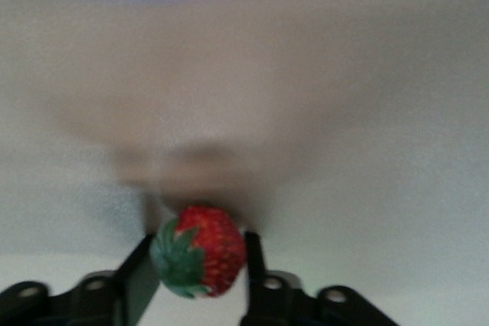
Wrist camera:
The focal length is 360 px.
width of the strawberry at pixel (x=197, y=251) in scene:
3.1 cm
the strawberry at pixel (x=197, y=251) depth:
12.2 cm
